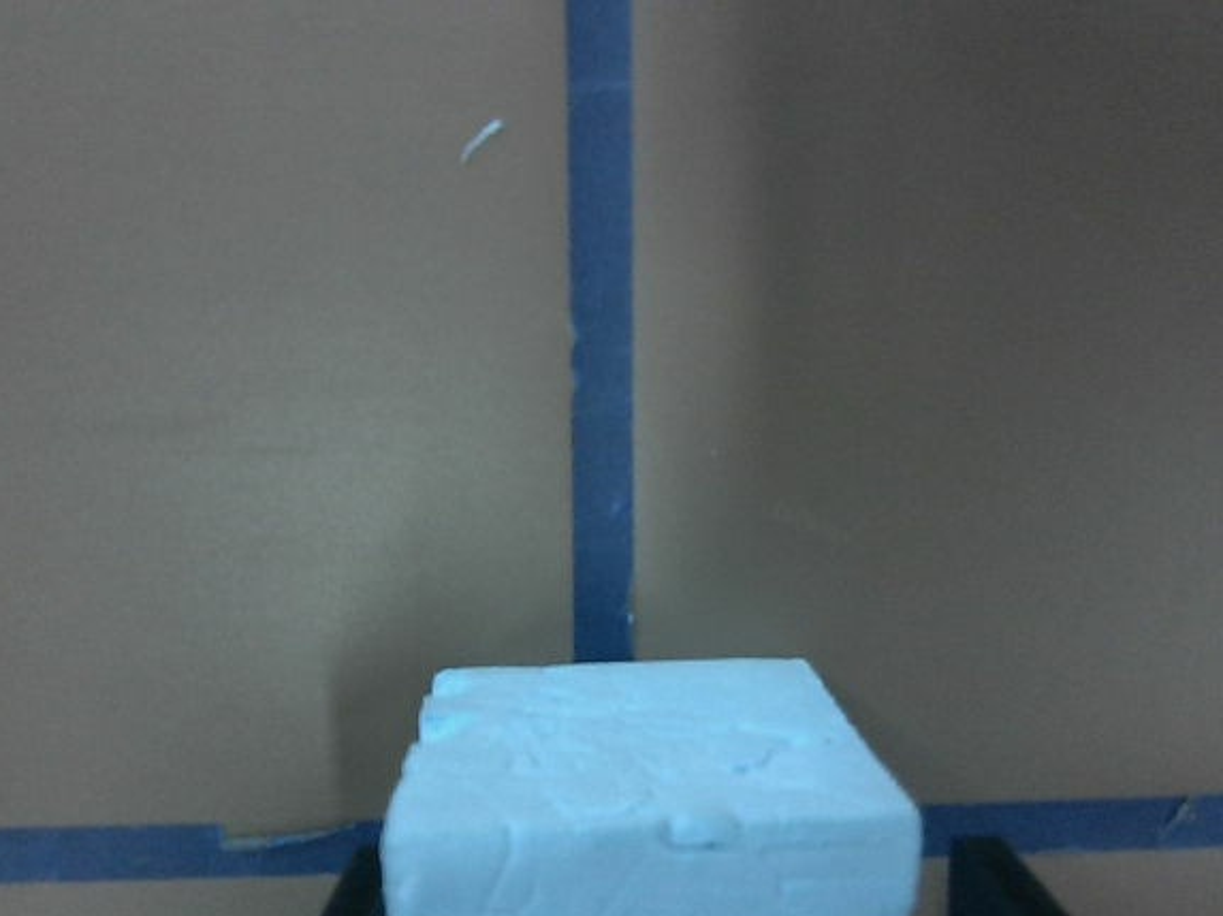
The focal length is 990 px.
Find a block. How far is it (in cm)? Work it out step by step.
Position in the image: (645, 844)
Opposite edges: (380, 842), (920, 842)
Apparent span = 920 − 380 = 540 px
Real span ≈ 5.9 cm
Depth = focal length × real span / apparent span = 990 × 5.9 / 540 = 10.8 cm
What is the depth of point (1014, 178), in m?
0.155
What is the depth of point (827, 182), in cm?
15.5
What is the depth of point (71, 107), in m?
0.148
